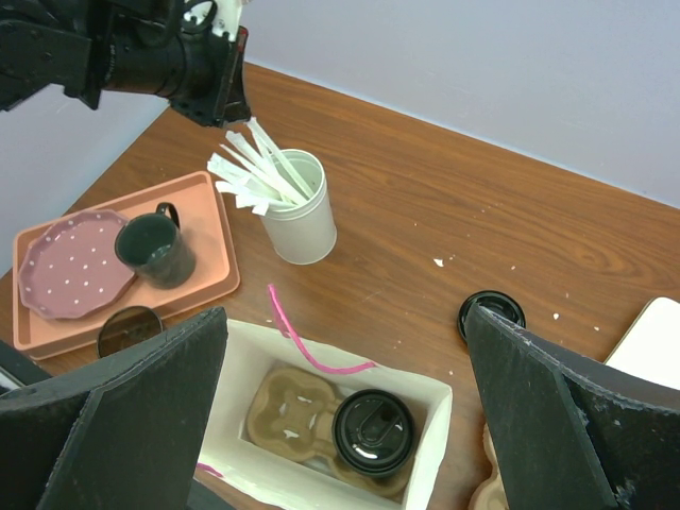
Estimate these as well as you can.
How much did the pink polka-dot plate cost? Can't tell from the photo.
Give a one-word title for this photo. Tabletop
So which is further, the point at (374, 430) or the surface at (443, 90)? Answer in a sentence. The surface at (443, 90) is further.
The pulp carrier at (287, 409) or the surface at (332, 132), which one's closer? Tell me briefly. The pulp carrier at (287, 409), I think.
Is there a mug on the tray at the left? Yes, a dark green one.
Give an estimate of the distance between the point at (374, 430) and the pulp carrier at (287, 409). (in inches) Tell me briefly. 7.0 in
